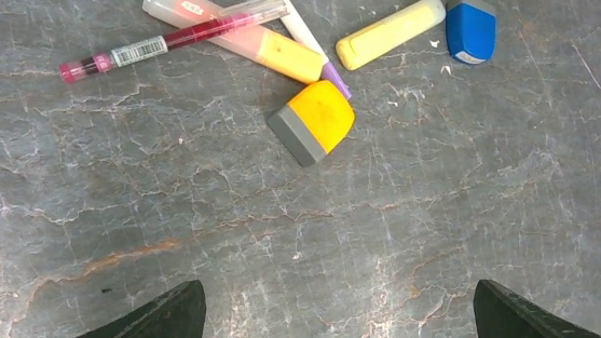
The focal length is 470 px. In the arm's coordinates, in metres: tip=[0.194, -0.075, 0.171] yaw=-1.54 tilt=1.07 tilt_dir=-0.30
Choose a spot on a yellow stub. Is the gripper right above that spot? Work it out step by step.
Yellow stub: at (319, 105)
Going straight down, the gripper lands at: (206, 283)
Gap right in the image ≈ 0.068 m
Gap up in the image ≈ 0.120 m
Image right, in the arm's axes = (cos(yaw), sin(yaw)) = (cos(-1.54), sin(-1.54)) = (0.031, -1.000)
Image up, in the arm's axes = (-sin(yaw), cos(yaw)) = (1.000, 0.031)
Move = gap right * image right + gap up * image up = 0.068 * (0.031, -1.000) + 0.120 * (1.000, 0.031) = (0.122, -0.064) m
Goal = tip + move = (0.194, -0.075) + (0.122, -0.064) = (0.316, -0.139) m
Distance to move = sqrt(0.122^2 + (-0.064)^2) = 0.138 m
Lined up (within 0.02 m)? 0.138 >= 0.02, so no
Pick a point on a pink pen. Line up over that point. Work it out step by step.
Pink pen: at (265, 9)
Going straight down, the gripper lands at: (206, 283)
Gap right in the image ≈ 0.024 m
Gap up in the image ≈ 0.171 m
Image right, in the arm's axes = (cos(yaw), sin(yaw)) = (cos(-1.54), sin(-1.54)) = (0.031, -1.000)
Image up, in the arm's axes = (-sin(yaw), cos(yaw)) = (1.000, 0.031)
Move = gap right * image right + gap up * image up = 0.024 * (0.031, -1.000) + 0.171 * (1.000, 0.031) = (0.172, -0.019) m
Goal = tip + move = (0.194, -0.075) + (0.172, -0.019) = (0.366, -0.094) m
Distance to move = sqrt(0.172^2 + (-0.019)^2) = 0.173 m
Already lined up (within 0.02 m)? 0.173 >= 0.02, so no
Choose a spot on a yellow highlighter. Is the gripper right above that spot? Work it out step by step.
Yellow highlighter: at (390, 32)
Going straight down, the gripper lands at: (206, 283)
Gap right in the image ≈ 0.131 m
Gap up in the image ≈ 0.190 m
Image right, in the arm's axes = (cos(yaw), sin(yaw)) = (cos(-1.54), sin(-1.54)) = (0.031, -1.000)
Image up, in the arm's axes = (-sin(yaw), cos(yaw)) = (1.000, 0.031)
Move = gap right * image right + gap up * image up = 0.131 * (0.031, -1.000) + 0.190 * (1.000, 0.031) = (0.194, -0.125) m
Goal = tip + move = (0.194, -0.075) + (0.194, -0.125) = (0.388, -0.200) m
Distance to move = sqrt(0.194^2 + (-0.125)^2) = 0.231 m
Lined up (within 0.02 m)? 0.231 >= 0.02, so no
